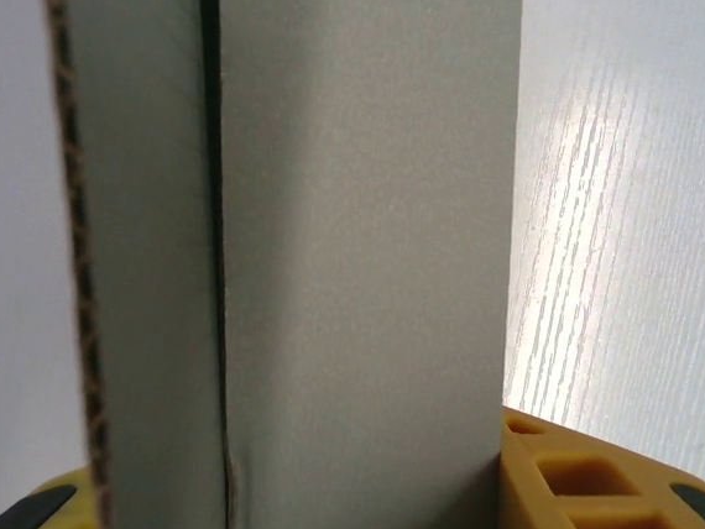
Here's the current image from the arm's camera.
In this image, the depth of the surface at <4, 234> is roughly 0.164 meters.
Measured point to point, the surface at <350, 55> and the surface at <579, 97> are 0.138 meters apart.
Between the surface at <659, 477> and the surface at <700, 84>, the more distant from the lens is the surface at <700, 84>.
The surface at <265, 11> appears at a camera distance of 0.057 meters.
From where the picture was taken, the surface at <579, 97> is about 0.166 meters away.
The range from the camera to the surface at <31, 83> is 0.162 meters.
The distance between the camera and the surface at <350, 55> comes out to 0.058 meters.
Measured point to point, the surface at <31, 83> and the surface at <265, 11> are 0.148 meters apart.
